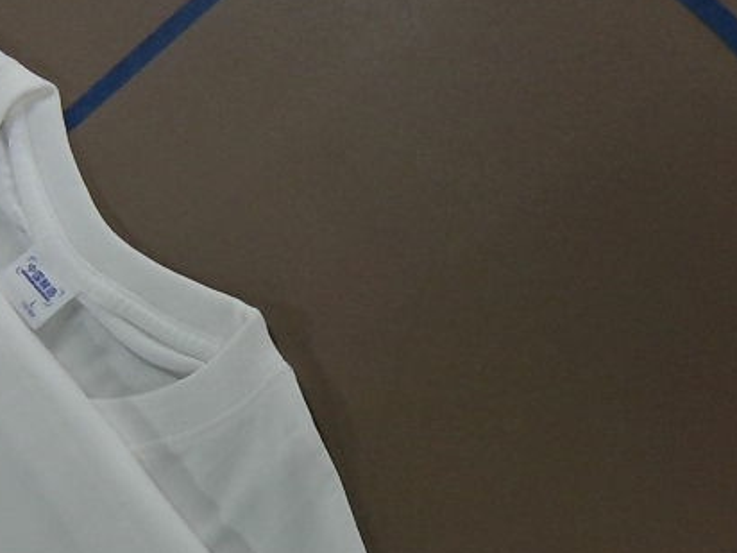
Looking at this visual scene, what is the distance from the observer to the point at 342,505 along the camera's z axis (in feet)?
1.011

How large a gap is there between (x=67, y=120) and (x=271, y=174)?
3.91 inches

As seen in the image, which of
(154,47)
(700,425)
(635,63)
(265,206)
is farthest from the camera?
(154,47)

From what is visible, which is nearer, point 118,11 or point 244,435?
point 244,435

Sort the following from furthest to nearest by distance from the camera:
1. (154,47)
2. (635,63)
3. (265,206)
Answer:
(154,47) → (265,206) → (635,63)

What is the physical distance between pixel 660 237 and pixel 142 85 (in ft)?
0.728

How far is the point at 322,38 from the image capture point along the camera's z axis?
0.344m

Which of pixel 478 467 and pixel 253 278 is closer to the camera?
pixel 478 467

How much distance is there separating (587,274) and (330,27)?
14.6 centimetres

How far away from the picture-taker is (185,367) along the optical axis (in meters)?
0.330

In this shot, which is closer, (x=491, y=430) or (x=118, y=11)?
(x=491, y=430)

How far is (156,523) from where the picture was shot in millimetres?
322

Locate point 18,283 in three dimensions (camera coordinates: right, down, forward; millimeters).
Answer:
(-149, 3, 348)

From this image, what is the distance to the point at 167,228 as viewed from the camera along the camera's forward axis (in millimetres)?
344

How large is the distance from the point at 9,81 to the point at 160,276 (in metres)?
0.115

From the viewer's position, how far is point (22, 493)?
0.337 metres

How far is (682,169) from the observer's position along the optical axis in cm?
30.4

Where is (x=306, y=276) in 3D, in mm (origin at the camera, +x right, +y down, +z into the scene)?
(-25, 0, 328)

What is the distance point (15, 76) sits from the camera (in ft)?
1.186

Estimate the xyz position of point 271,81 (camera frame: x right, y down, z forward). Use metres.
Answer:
(-0.041, -0.081, 0.345)

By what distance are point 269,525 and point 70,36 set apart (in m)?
0.231

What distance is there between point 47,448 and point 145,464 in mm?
45

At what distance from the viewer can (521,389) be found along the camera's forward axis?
30.4 centimetres
